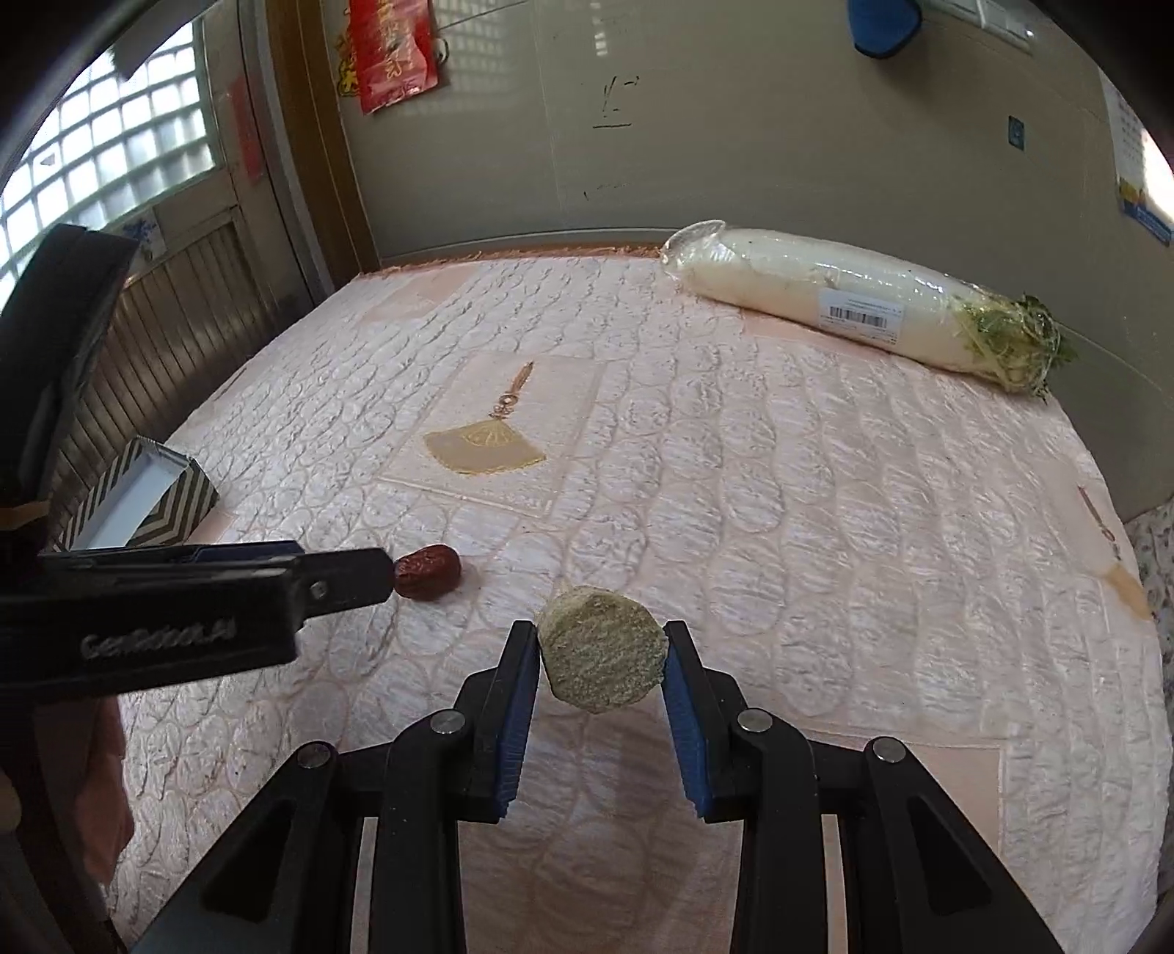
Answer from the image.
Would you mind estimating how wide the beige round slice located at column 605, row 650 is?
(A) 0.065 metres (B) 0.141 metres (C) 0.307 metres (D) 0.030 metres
(D) 0.030 metres
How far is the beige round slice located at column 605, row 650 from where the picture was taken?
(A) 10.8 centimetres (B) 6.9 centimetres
(A) 10.8 centimetres
